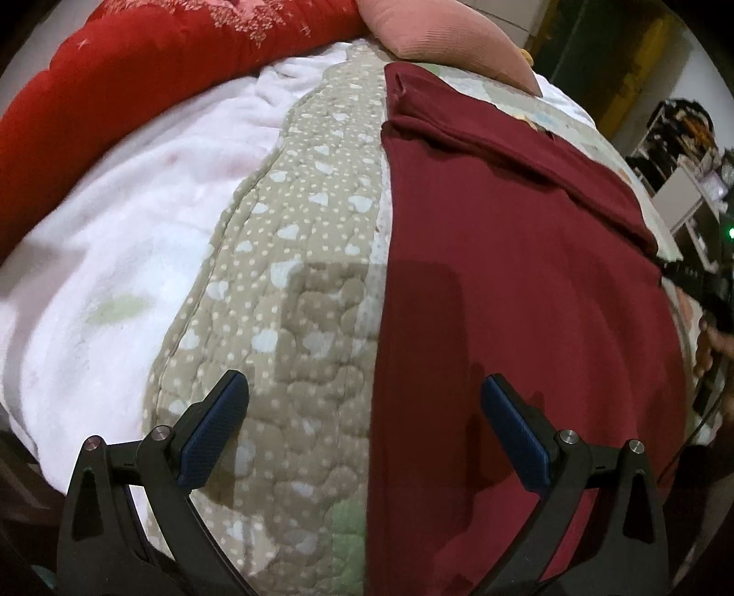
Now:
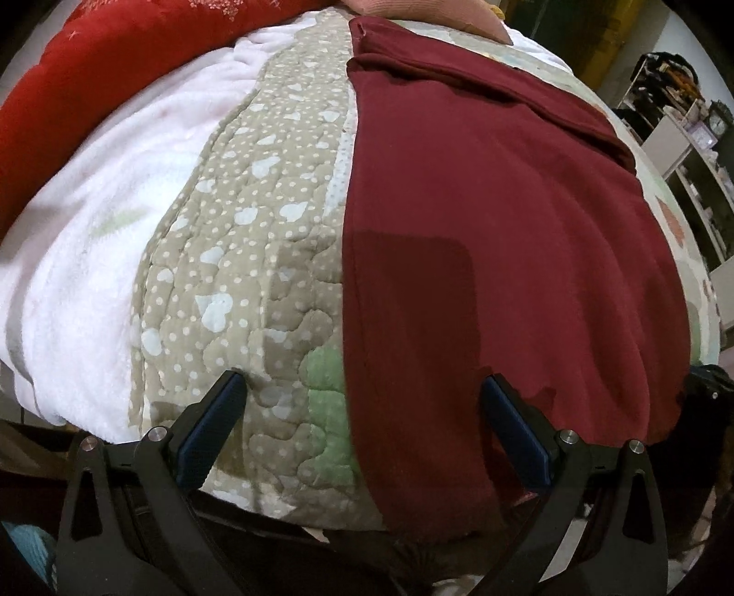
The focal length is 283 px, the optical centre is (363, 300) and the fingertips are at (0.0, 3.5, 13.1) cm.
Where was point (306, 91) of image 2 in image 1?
[334, 158]
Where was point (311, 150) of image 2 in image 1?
[339, 256]
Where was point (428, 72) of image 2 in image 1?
[468, 146]
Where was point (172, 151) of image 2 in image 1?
[178, 222]
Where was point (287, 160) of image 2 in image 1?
[312, 267]
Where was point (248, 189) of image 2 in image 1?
[267, 300]
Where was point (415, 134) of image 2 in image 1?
[455, 239]
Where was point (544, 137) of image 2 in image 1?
[578, 231]
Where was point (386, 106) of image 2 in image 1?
[422, 191]
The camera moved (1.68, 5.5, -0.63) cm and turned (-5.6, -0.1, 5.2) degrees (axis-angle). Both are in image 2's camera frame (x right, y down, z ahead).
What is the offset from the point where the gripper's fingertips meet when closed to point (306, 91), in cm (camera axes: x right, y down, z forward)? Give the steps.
Match in image 1: (334, 158)
Lens distortion: too large to triangulate
Depth ~ 19.1 cm
Right of the camera ~ -4.8 cm
Down from the camera ~ -17.9 cm
From the fingertips = (right, down, depth) - fingertips = (-4.8, -17.9, 19.1) - (0.0, 3.5, 13.1) = (-4.8, -21.4, 6.0) cm
Would closing now pinch that exact spot? no
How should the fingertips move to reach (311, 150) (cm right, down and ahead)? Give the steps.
Match in image 1: (339, 256)
Lens distortion: too large to triangulate
Depth ~ 15.6 cm
Right of the camera ~ -3.2 cm
Down from the camera ~ -9.3 cm
From the fingertips = (right, down, depth) - fingertips = (-3.2, -9.3, 15.6) - (0.0, 3.5, 13.1) = (-3.2, -12.8, 2.5) cm
Would closing now pinch that exact spot? no
